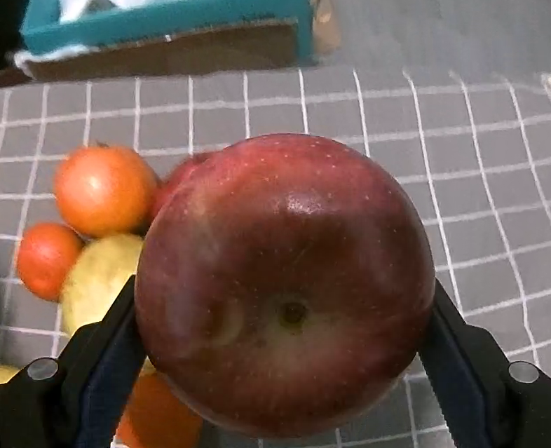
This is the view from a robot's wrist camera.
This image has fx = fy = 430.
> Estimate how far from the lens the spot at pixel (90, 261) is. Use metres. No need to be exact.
0.20 metres, roughly.
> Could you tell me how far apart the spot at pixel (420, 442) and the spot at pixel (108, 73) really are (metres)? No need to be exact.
Somewhere around 0.49 metres.
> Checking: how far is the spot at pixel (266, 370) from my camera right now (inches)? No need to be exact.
It's 3 inches away.
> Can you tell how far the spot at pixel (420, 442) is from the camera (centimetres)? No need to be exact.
20 centimetres from the camera.
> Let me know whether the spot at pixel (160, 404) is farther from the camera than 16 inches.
no
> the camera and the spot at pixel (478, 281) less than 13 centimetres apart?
no
